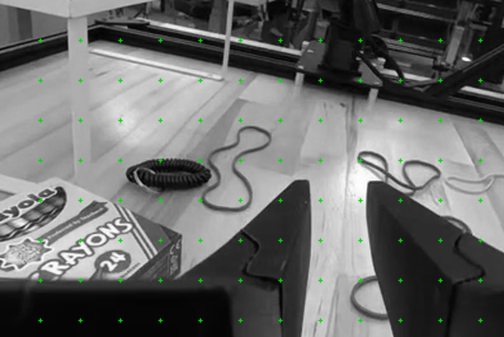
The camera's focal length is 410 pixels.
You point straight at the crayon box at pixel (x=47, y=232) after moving 5.5 inches to the left and 2.5 inches down.
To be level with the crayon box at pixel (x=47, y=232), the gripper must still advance 3.2 inches.
